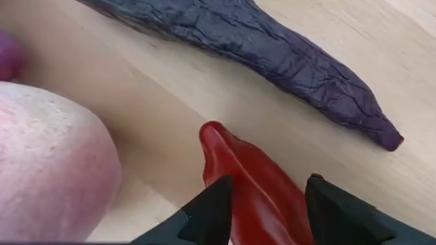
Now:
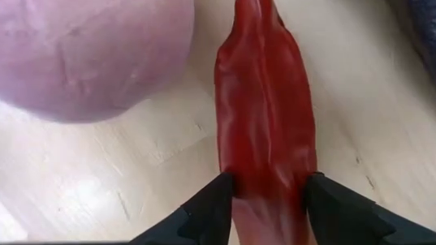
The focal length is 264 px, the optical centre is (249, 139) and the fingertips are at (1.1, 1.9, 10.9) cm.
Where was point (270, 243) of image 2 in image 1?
out of view
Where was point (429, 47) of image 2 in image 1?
[303, 98]
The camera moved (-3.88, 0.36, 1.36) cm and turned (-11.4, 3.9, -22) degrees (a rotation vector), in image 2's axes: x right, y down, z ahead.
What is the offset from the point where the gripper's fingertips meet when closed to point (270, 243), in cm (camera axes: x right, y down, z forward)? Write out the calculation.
Same point in image 1: out of view, so can't triangulate
Estimated depth ~ 11.2 cm
Right of the camera = (x - centre x) * depth / focal length = (270 - 249) * 11.2 / 264 = 0.9 cm
Down from the camera = (y - centre y) * depth / focal length = (243 - 139) * 11.2 / 264 = 4.4 cm
Offset = (right, down, depth) - fingertips = (0.9, 4.4, 11.2) - (1.1, 1.9, 10.9) = (-0.2, 2.5, 0.3) cm
Between the fingers? no
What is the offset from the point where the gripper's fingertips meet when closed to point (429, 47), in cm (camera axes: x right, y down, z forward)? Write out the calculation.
Same point in image 1: (303, 98)
Lens distortion: small
Without the rotation = (303, 98) rotated by (11.4, -3.9, 22) degrees = (309, 65)
Shift in x = 309 - 429 = -120 px
Pixels from centre = 309 - 249 = 60 px
Depth = (focal length * move right - pixels from centre * move ahead) / shift = (264 * (-3.88) - 60 * 1.36) / (-120) = (-1024.32 - 81.6) / (-120) = -1105.92 / (-120) = 9.2 cm
Right of the camera = (x - centre x) * depth / focal length = (429 - 249) * 9.2 / 264 = 6.3 cm
Down from the camera = (y - centre y) * depth / focal length = (47 - 139) * 9.2 / 264 = -3.2 cm
Offset = (right, down, depth) - fingertips = (6.3, -3.2, 9.2) - (1.1, 1.9, 10.9) = (5.2, -5.1, -1.7) cm
Between the fingers? no
